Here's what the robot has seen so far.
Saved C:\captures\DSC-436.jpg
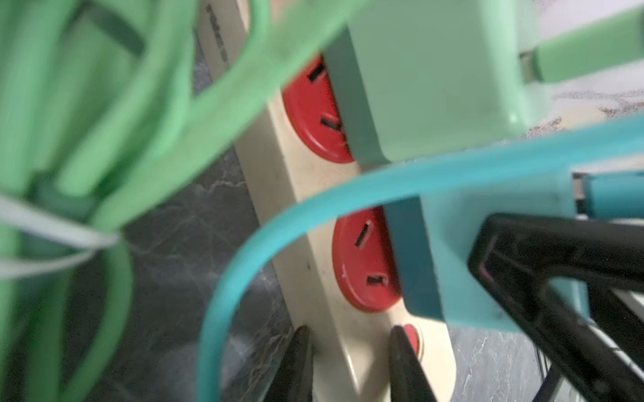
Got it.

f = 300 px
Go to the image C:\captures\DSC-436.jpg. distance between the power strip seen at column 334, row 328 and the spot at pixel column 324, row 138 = 0.050 meters
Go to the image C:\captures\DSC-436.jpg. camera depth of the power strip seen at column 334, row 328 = 0.087 meters
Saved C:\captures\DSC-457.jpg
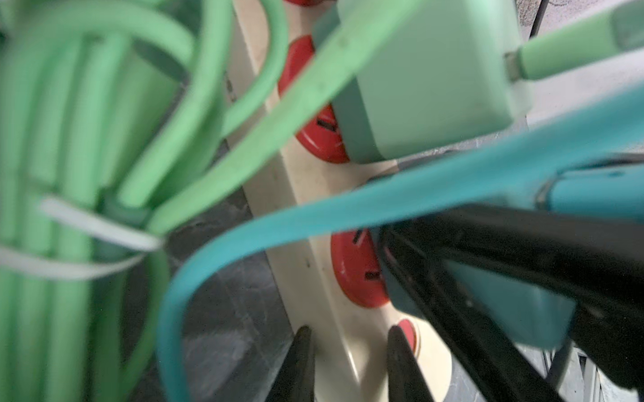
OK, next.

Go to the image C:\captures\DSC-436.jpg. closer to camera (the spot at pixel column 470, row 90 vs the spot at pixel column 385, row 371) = the spot at pixel column 470, row 90
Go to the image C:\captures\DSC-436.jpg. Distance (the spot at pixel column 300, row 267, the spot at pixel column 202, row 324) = 0.027 meters
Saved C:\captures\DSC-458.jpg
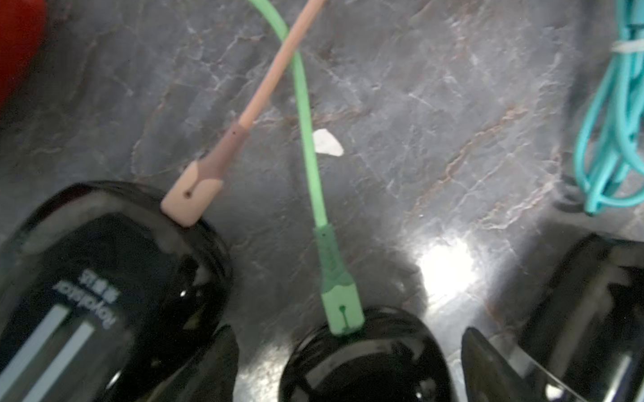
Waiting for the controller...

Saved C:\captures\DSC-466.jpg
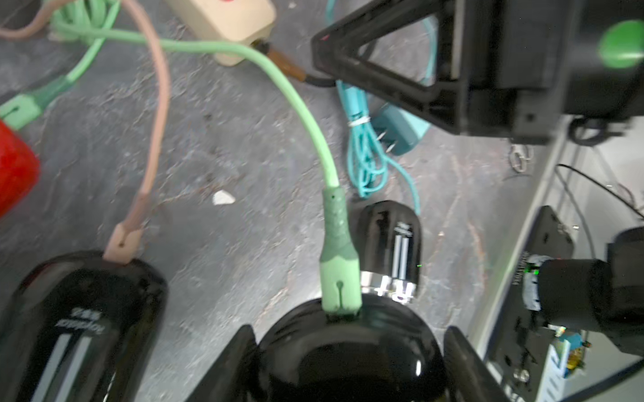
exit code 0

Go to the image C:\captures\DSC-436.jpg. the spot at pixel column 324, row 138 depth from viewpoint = 0.085 meters
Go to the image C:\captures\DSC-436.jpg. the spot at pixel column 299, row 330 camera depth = 0.095 meters
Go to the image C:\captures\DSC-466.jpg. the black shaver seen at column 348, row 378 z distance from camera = 0.068 meters
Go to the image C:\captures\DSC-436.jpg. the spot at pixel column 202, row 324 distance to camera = 0.082 meters
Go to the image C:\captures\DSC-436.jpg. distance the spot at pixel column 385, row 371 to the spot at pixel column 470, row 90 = 0.078 meters
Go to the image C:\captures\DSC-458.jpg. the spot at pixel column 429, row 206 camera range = 0.108 meters
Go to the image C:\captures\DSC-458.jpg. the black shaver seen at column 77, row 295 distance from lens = 0.079 meters
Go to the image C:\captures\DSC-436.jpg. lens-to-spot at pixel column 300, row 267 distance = 0.088 meters
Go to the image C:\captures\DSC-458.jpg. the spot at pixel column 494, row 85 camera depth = 0.103 meters
